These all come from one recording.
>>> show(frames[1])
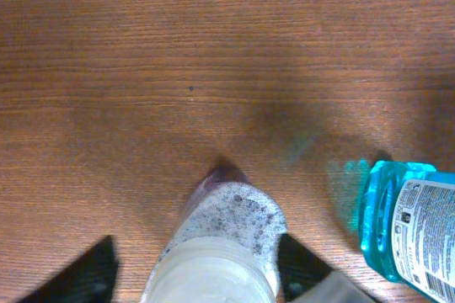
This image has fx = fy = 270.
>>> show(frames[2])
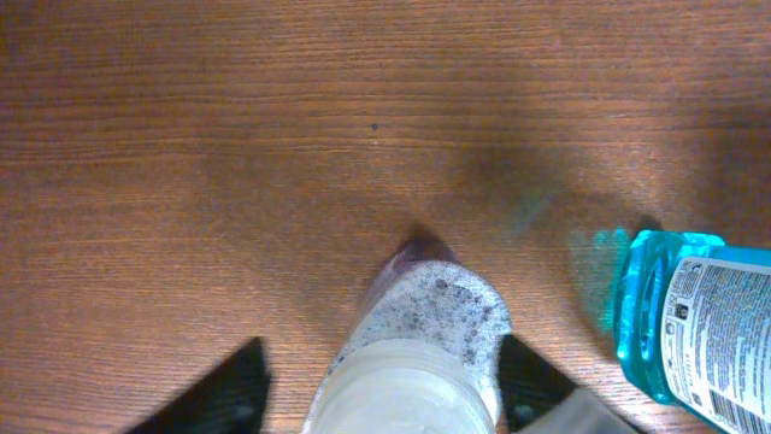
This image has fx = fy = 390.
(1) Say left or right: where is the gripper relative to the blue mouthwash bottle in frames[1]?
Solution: Left.
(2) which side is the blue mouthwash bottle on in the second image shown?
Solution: Right.
